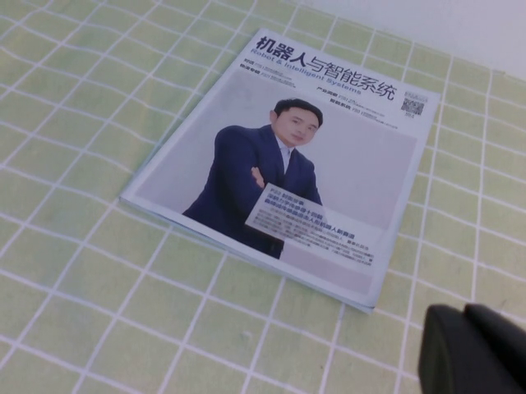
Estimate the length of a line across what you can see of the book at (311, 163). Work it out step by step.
Physical size ≈ 21.0 cm
Edge pixels: (192, 112), (406, 204)
Apparent size = √((406 − 192)² + (204 − 112)²) = 233 px
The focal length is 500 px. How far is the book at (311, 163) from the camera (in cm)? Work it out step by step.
Depth = focal length × physical size / apparent size = 500 × 21.0 / 233 = 45.1 cm
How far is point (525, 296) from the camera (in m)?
0.400
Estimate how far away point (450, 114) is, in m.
0.526
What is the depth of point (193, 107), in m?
0.467
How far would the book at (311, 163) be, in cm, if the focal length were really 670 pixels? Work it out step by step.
Depth = focal length × physical size / apparent size = 670 × 21.0 / 233 = 60.4 cm
